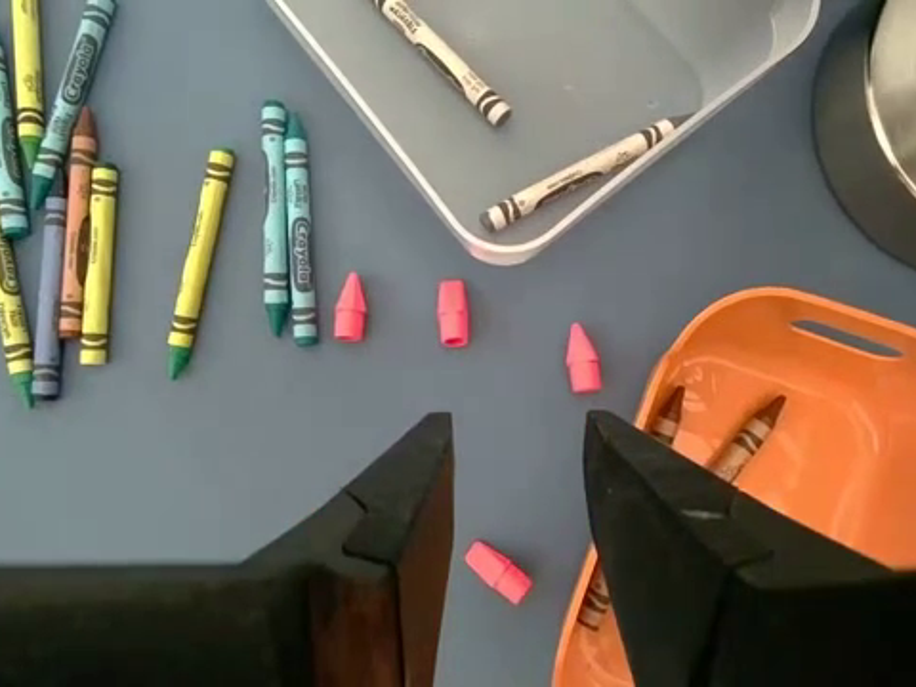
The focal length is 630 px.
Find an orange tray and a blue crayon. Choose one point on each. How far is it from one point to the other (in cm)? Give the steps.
Orange tray: pixel (903, 458), depth ≈ 21.1 cm
Blue crayon: pixel (304, 317), depth ≈ 23.3 cm
Difference in the image plane ≈ 21.5 cm
Depth difference = 23.3 − 21.1 = 2.2 cm
Distance = √(difference in the image plane² + depth difference²) = √(21.5² + 2.2²) = 21.6 cm
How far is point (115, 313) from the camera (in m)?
0.243
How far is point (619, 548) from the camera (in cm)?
8.8
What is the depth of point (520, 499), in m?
0.231
